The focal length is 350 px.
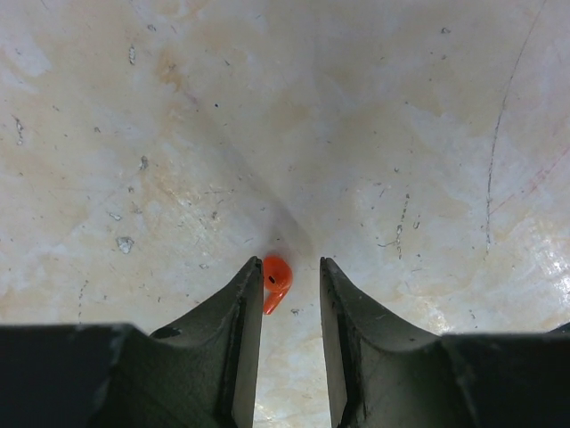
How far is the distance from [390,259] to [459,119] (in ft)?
0.224

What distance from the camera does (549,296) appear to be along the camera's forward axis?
170 millimetres

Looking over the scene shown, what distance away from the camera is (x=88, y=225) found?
0.164 metres

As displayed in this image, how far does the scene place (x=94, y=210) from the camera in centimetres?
16.0

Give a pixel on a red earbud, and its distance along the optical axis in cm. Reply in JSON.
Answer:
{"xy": [277, 281], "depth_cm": 16.4}

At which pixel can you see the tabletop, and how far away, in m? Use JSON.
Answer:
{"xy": [401, 134], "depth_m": 0.140}

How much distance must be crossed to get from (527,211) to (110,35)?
0.186m

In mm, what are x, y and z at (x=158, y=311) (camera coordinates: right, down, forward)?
(-70, 51, 183)

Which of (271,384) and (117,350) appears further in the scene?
(271,384)

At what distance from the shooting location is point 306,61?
131 mm

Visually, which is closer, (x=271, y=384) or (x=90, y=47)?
(x=90, y=47)

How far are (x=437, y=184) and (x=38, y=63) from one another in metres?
0.169

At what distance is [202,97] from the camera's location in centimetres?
13.8

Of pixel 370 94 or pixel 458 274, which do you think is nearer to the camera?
pixel 370 94

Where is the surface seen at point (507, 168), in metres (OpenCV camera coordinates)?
(0.091, -0.019, 0.144)

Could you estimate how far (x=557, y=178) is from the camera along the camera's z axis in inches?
5.72

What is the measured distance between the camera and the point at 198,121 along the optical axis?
142 millimetres

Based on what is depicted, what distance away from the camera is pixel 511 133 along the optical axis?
0.138 m

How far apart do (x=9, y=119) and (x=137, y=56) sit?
0.064 metres
